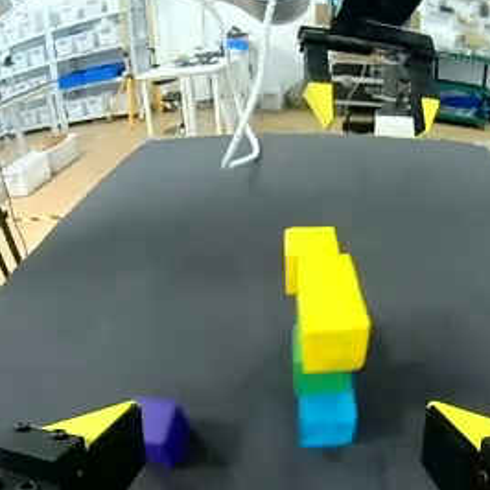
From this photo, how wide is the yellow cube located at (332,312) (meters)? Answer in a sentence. To grasp the yellow cube located at (332,312), the gripper must open about 0.033 m.
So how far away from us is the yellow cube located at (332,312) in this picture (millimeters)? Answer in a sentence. The distance between the lens and the yellow cube located at (332,312) is 183 mm.
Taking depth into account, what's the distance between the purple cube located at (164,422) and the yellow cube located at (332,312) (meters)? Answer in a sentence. The segment joining the purple cube located at (164,422) and the yellow cube located at (332,312) has a length of 0.111 m.
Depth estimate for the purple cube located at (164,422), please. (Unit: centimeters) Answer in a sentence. The z-distance from the camera to the purple cube located at (164,422) is 19.5 cm.
